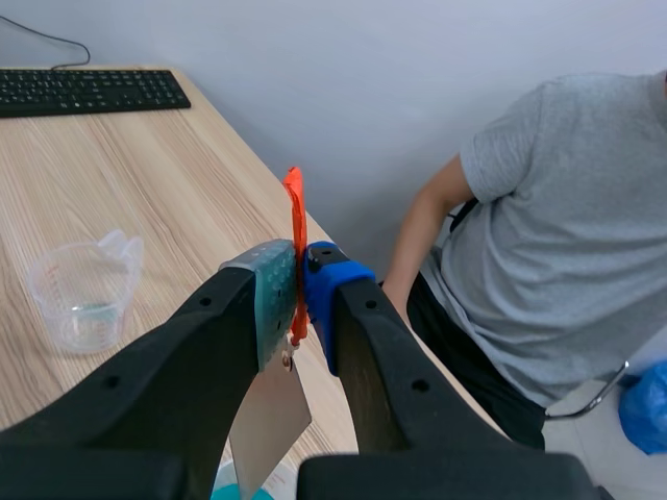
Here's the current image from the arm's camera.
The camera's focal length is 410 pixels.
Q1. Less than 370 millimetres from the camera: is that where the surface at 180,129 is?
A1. no

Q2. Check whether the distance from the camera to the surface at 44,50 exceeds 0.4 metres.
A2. yes

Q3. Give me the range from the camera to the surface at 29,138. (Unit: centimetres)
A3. 59.7 centimetres or so.

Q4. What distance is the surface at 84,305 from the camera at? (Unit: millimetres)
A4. 451 millimetres from the camera.

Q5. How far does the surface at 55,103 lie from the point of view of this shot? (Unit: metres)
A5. It's about 0.647 metres away.

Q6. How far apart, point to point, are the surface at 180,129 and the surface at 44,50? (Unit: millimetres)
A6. Estimated: 413 millimetres.

